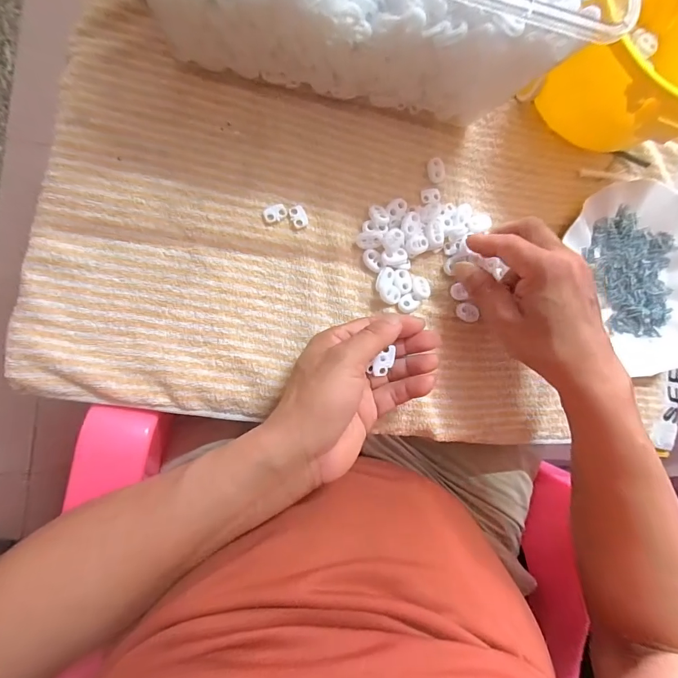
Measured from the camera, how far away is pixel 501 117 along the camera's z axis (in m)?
0.37

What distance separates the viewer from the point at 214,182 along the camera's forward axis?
0.31m

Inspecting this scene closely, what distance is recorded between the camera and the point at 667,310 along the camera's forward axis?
1.306ft

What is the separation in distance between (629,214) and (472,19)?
264 mm

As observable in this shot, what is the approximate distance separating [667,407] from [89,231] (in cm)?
55.8

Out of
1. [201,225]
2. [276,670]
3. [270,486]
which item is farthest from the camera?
[201,225]

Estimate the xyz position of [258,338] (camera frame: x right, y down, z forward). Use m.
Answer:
(-0.064, 0.000, 0.312)

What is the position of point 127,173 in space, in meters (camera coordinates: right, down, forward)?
(-0.160, -0.125, 0.295)

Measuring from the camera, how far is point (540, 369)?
0.29 metres

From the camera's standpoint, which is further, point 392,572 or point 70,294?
point 70,294

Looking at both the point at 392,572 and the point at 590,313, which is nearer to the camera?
the point at 392,572

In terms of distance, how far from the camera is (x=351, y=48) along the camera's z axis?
0.858ft

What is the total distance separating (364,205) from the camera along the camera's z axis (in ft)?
1.11

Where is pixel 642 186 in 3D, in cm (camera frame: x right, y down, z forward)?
(29.5, -14.8, 37.9)

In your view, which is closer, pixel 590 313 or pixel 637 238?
pixel 590 313

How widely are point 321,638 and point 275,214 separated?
0.936 feet

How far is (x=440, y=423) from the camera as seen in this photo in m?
0.34

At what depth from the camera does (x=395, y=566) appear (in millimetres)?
255

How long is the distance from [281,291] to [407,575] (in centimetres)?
22.1

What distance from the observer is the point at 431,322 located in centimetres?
34.3

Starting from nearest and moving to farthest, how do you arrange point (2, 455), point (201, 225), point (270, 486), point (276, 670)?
point (276, 670)
point (270, 486)
point (201, 225)
point (2, 455)

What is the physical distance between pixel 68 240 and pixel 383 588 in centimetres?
32.0

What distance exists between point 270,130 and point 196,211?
0.09 meters
